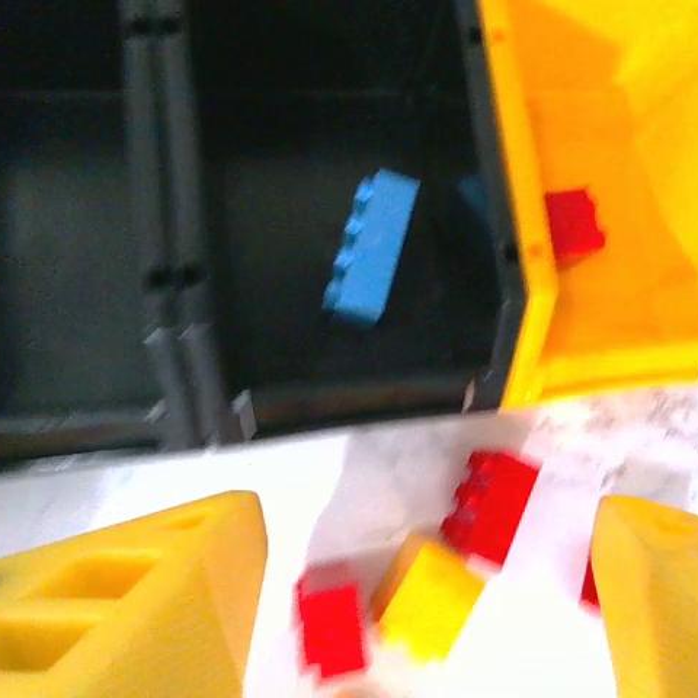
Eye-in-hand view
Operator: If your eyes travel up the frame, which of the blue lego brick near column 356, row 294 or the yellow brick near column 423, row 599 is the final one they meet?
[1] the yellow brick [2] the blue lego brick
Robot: [2]
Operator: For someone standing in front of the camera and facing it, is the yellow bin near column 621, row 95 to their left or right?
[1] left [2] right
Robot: [1]
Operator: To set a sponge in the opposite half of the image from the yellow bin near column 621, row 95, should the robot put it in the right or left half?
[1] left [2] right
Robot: [1]
